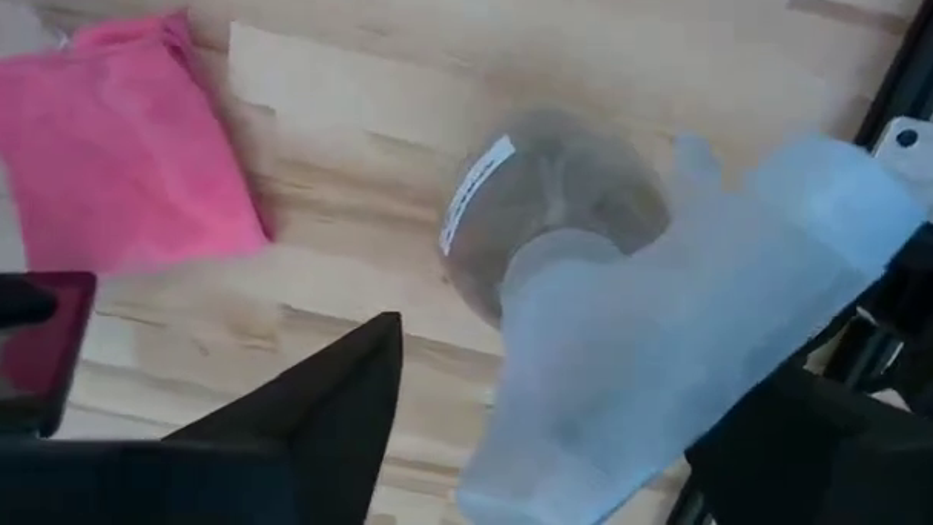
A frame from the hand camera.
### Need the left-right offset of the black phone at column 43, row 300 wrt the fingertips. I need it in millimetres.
It comes to 247 mm to the left.

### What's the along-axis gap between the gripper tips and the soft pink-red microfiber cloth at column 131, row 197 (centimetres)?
Approximately 21.3 cm.

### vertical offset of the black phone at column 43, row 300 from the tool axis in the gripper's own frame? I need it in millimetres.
The TCP, moving up or down in the end effector's frame to center on the black phone at column 43, row 300, needs to go 62 mm down.

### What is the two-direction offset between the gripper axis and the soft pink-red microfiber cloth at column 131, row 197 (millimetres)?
Shift 238 mm to the left and 24 mm down.

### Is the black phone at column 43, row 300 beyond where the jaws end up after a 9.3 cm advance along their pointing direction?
Yes.

